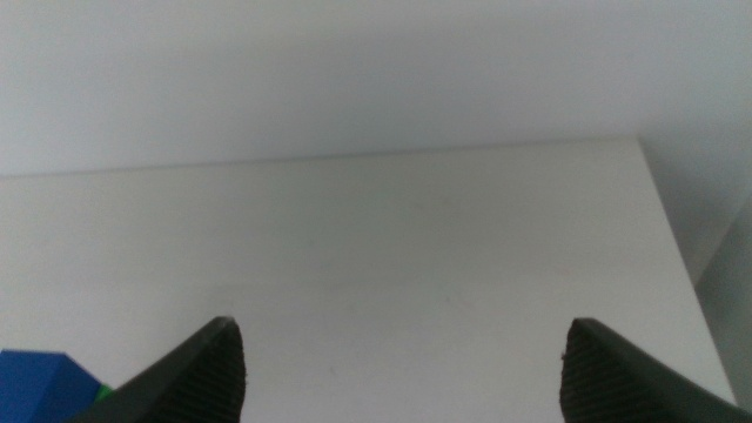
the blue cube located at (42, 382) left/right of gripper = left
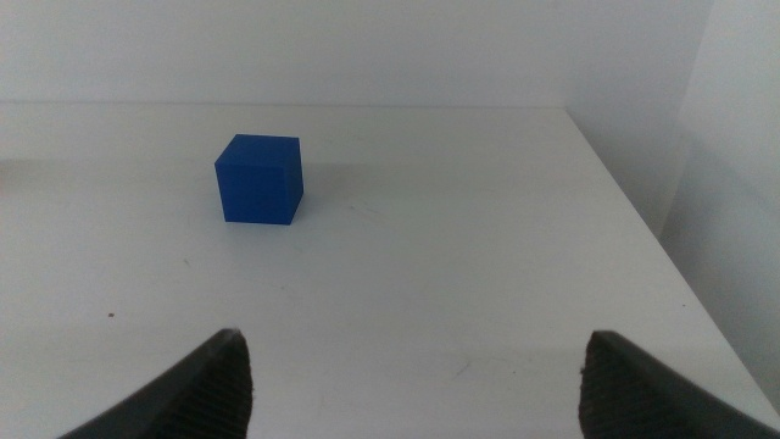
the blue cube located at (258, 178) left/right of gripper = left
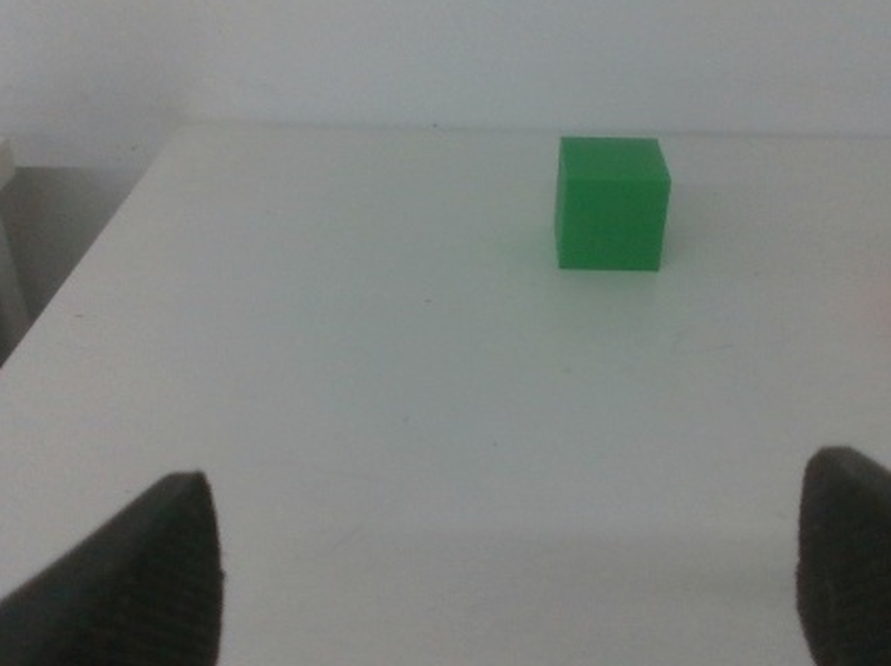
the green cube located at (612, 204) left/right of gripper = right
